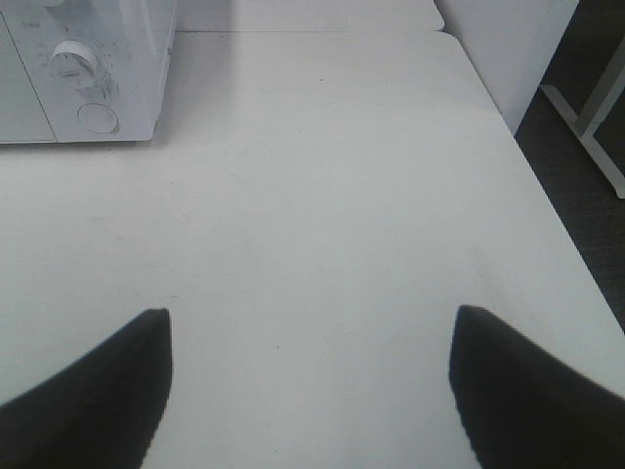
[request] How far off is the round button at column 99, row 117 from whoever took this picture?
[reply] The depth is 47.3 centimetres.
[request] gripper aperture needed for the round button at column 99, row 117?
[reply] 3.5 centimetres or so.
